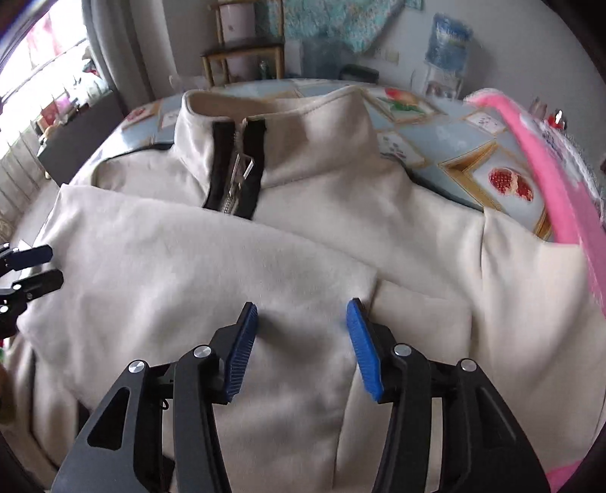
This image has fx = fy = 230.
Going by depth from the camera, is point <414, 114> the nearer one relative to the cream fleece pullover near <295, 265>?
Answer: no
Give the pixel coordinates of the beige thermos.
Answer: not in the image
